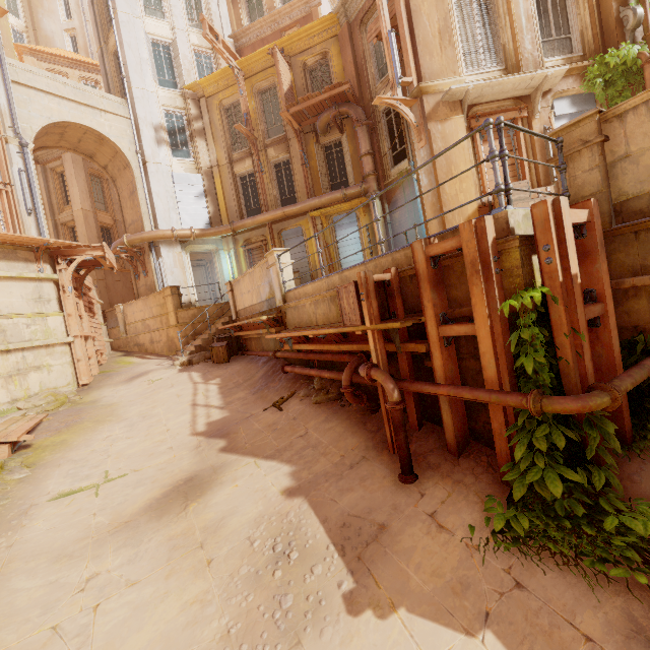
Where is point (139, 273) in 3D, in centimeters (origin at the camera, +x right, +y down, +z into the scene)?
(-1029, -285, 1805)

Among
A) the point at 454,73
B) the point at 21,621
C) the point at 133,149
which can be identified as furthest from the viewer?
the point at 133,149

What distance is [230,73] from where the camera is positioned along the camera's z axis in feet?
57.3

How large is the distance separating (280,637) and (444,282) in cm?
394

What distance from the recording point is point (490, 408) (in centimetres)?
359

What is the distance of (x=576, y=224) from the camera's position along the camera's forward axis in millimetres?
3443

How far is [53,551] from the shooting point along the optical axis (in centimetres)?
408

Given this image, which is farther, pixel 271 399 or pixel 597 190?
pixel 271 399

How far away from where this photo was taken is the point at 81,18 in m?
32.6

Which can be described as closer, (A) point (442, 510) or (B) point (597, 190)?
(A) point (442, 510)

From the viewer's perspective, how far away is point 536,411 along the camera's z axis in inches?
120

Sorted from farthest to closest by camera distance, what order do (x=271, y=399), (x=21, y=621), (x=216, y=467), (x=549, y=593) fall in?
1. (x=271, y=399)
2. (x=216, y=467)
3. (x=21, y=621)
4. (x=549, y=593)

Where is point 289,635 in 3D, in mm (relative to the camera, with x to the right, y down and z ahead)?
(-294, 2607, 2730)

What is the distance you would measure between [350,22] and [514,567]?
20.3 metres

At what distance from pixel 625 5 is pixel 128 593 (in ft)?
52.1

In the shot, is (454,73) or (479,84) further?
(454,73)

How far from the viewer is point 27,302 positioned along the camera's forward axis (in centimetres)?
1024

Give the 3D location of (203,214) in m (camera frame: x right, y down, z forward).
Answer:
(-6.79, -6.17, 18.19)

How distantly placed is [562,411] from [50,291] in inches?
550

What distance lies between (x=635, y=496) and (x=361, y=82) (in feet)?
58.6

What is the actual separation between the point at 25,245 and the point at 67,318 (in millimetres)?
2550

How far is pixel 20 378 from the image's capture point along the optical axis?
9.72 meters

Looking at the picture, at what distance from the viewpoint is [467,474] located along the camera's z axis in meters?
3.84
